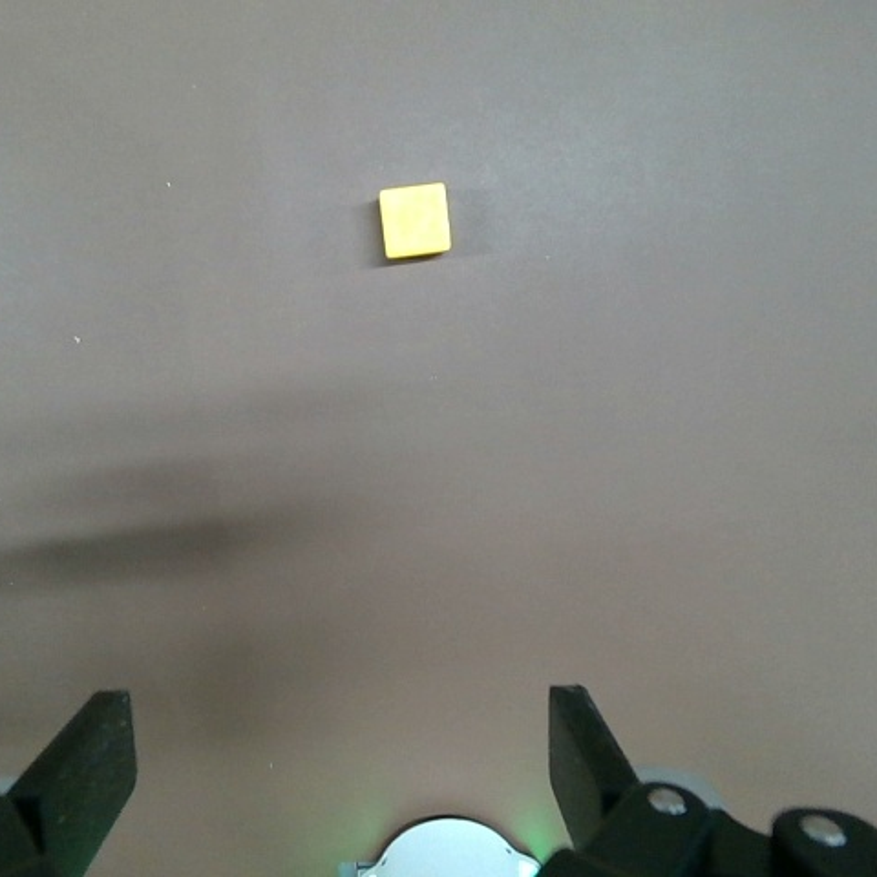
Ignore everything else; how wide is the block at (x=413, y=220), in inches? Side to side, the width of the block at (x=413, y=220) is about 2.0 inches.
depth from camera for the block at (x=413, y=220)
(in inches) In camera coordinates, the block at (x=413, y=220) has a depth of 20.9 inches.
